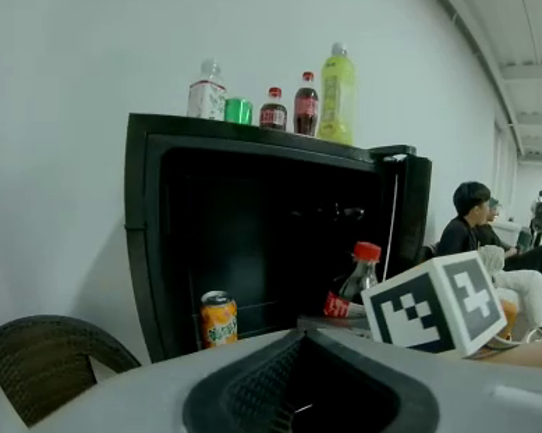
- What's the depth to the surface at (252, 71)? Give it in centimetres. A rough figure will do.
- 60 cm
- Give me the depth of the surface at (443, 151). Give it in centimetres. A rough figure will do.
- 118 cm
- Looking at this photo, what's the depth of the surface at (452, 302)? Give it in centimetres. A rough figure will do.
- 9 cm
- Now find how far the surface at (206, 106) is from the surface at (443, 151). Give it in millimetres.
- 1588 mm
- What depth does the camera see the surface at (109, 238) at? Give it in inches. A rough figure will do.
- 20 in
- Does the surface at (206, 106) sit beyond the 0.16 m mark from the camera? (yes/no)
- yes
